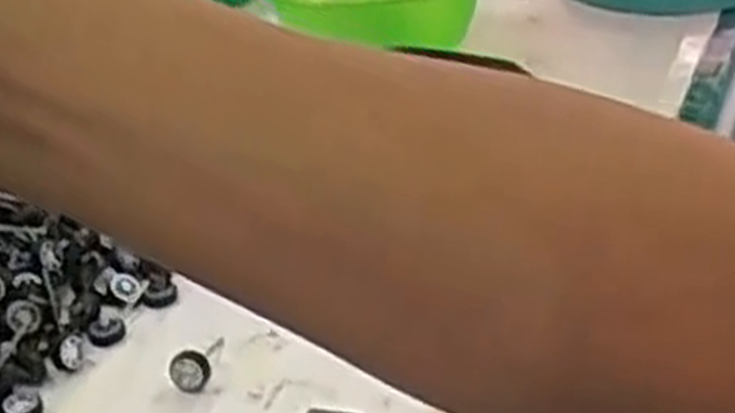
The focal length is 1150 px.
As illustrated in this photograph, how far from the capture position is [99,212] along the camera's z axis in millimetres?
257

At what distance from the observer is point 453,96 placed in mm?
267

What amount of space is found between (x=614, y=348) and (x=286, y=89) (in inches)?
3.67

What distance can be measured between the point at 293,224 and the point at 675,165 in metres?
0.09

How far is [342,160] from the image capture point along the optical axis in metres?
0.26

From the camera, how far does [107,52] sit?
0.821 ft

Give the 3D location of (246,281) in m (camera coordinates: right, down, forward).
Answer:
(-0.028, 0.017, 0.265)

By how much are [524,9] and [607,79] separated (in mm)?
126

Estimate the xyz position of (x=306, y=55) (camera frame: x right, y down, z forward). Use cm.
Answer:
(-1.4, -3.5, 26.5)

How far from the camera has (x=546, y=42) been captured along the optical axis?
1018mm

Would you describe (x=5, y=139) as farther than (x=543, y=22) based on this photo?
No

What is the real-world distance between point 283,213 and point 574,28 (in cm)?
82.4

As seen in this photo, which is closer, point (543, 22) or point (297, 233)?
point (297, 233)

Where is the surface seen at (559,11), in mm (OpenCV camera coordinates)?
(178, -181, 1059)

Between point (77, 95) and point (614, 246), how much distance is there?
12.1 cm

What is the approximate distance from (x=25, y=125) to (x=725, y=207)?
0.16 meters

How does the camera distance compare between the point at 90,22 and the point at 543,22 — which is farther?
the point at 543,22

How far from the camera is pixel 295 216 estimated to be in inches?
10.03

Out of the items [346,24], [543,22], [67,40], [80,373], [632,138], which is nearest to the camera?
[67,40]

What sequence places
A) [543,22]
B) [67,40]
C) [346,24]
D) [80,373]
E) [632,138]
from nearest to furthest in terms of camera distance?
[67,40] → [632,138] → [80,373] → [346,24] → [543,22]

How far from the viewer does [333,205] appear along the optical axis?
0.26 metres

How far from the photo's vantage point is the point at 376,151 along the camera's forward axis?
0.26 metres

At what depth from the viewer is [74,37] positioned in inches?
9.71
